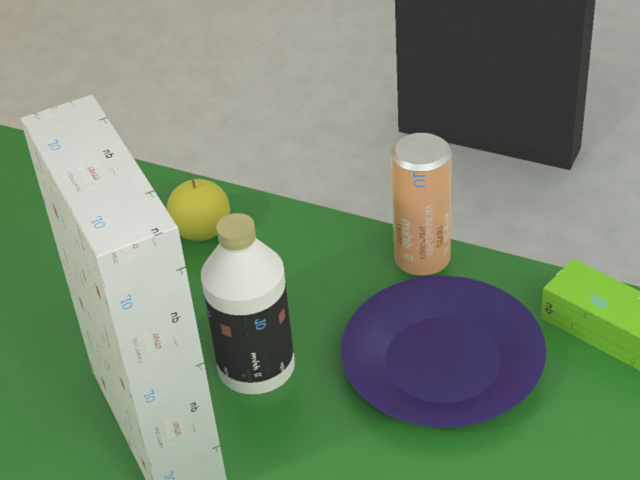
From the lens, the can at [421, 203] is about 108 cm away.
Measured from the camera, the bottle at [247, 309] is 98 cm away.
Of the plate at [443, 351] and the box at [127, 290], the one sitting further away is the plate.
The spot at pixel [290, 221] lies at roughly 122 cm from the camera.
